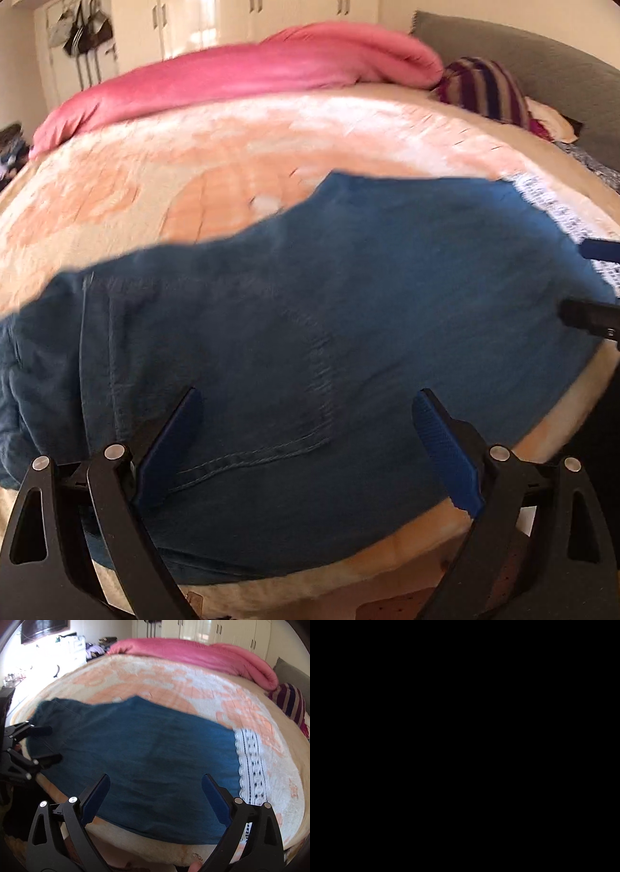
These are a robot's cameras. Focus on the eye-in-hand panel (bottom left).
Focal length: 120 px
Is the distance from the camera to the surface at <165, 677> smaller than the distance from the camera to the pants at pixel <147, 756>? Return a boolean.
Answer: False
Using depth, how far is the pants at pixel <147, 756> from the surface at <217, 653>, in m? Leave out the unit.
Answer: 0.927
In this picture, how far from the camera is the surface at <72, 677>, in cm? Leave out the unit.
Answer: 41.5
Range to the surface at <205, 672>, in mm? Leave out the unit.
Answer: 524
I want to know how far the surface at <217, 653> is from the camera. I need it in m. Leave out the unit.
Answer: 0.594
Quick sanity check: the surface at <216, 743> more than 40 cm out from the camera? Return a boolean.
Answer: False
